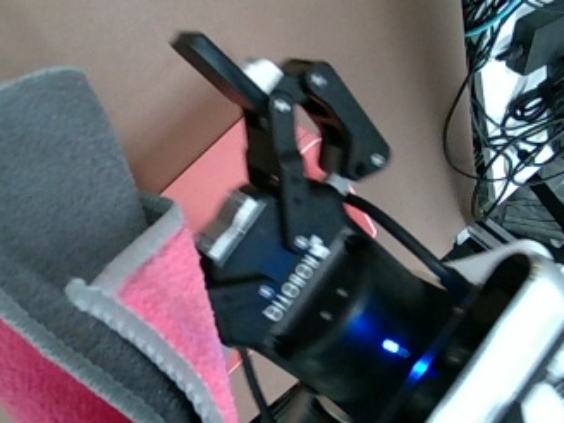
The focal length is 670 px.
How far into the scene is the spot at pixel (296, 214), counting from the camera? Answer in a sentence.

The depth is 26.6 cm.

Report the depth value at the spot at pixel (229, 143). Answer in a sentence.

It's about 74.9 cm away.

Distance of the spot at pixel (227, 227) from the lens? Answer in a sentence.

I'd estimate 26.4 cm.

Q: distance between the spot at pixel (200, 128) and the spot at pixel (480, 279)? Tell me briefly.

Straight line: 49.5 cm.

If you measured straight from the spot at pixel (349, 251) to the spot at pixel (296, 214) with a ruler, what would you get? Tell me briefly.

About 3.0 cm.

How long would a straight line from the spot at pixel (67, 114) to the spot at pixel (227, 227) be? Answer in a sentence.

It's about 11.4 cm.

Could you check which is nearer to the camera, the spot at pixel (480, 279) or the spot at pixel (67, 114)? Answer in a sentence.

The spot at pixel (67, 114) is in front.

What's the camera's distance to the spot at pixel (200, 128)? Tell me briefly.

About 73.4 cm from the camera.

